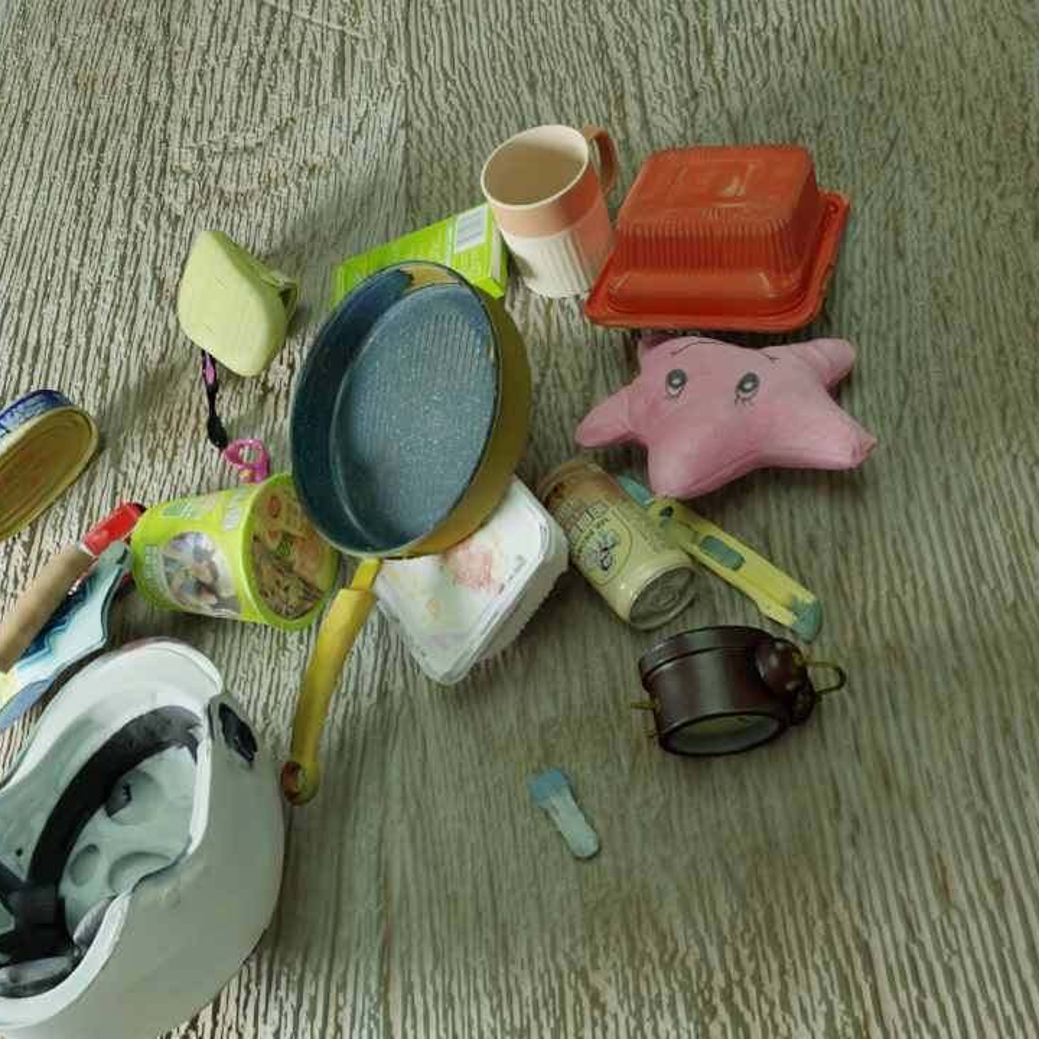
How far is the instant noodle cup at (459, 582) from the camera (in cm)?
89.2
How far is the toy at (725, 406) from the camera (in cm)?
87.3
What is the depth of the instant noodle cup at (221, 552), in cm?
96.2
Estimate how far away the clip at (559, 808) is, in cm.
80.2
